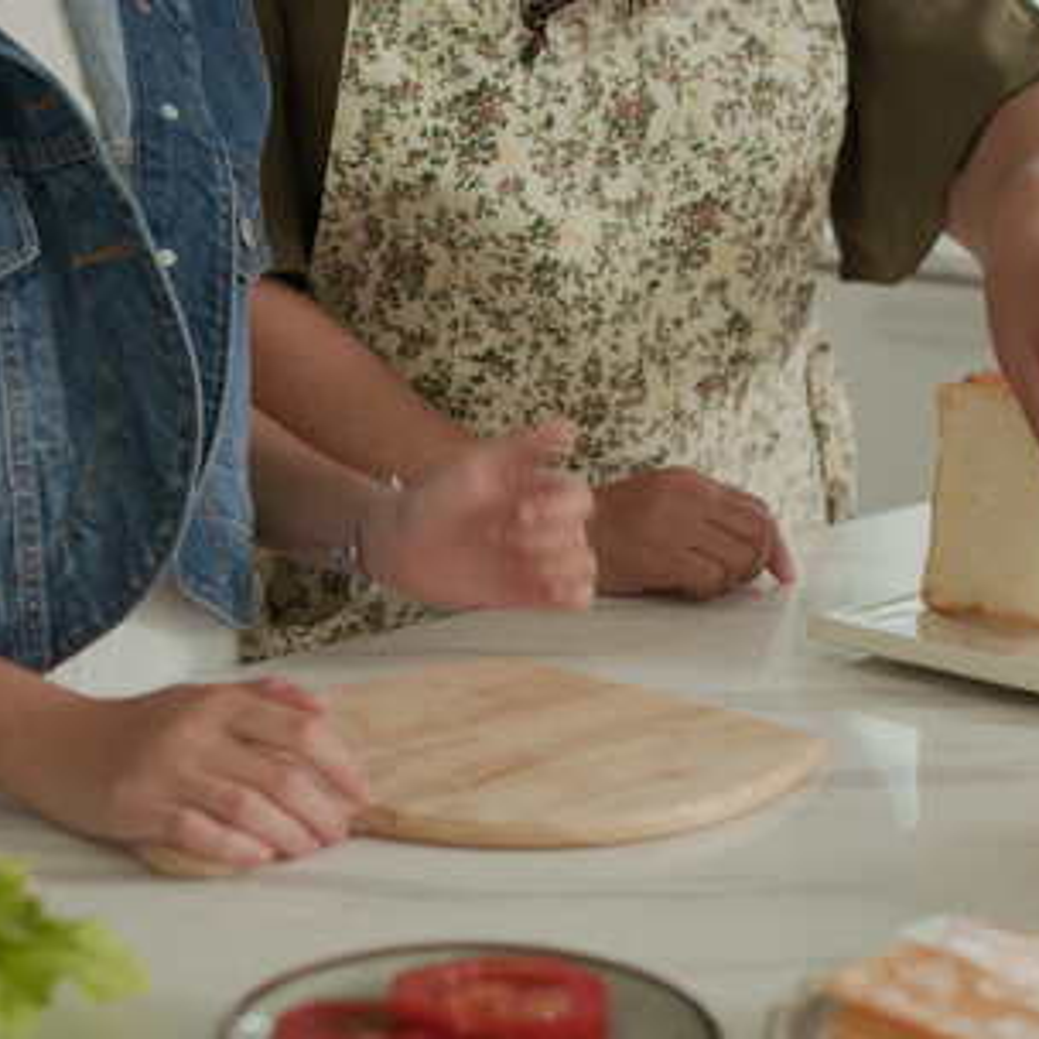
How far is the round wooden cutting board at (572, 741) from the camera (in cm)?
100.6
